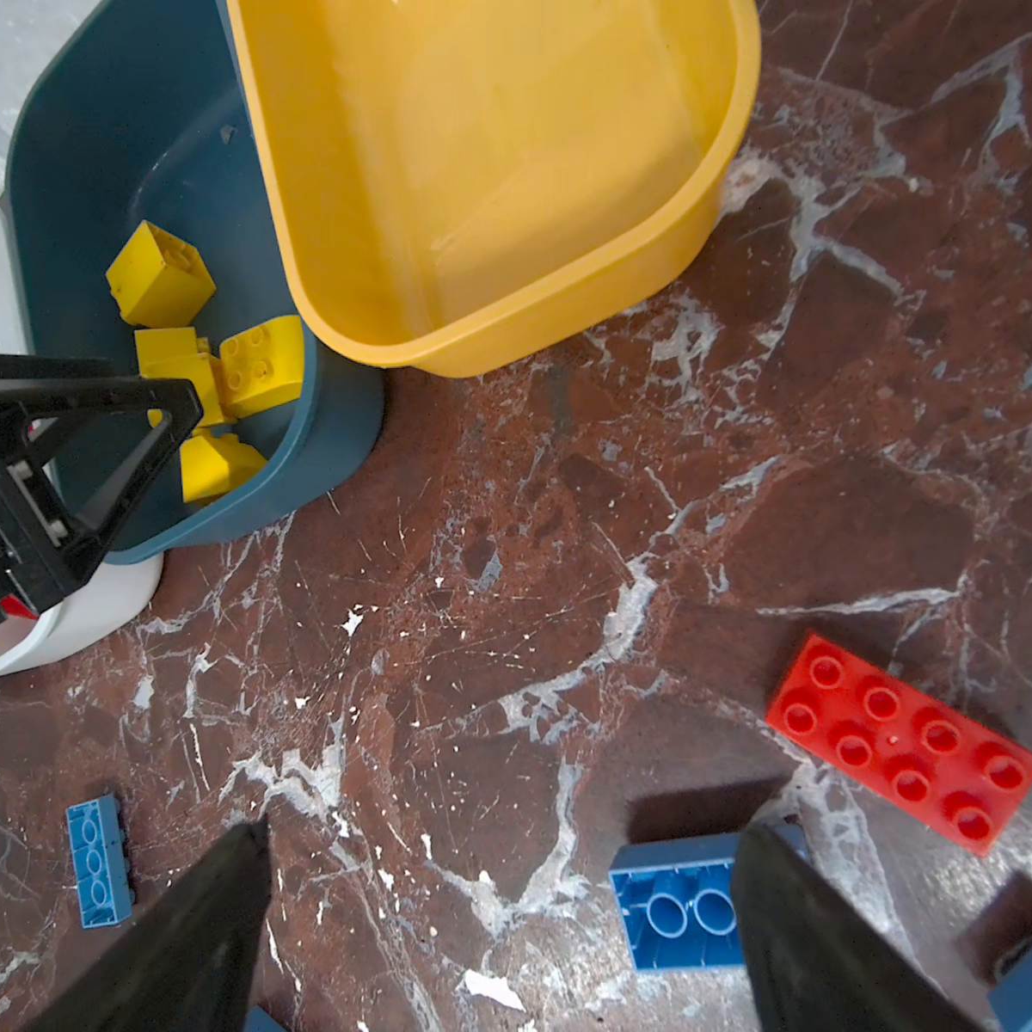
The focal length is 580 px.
[request] Which is closer to the camera if you compare the flat red brick at [903, 742] and the blue brick at [671, 901]?
[reply] the flat red brick
[request] Give me the width of the flat red brick at [903, 742], please.
[reply] 1.2 in
[request] Please estimate how far the flat red brick at [903, 742] lies from the blue brick at [671, 901].
[reply] 3.5 in
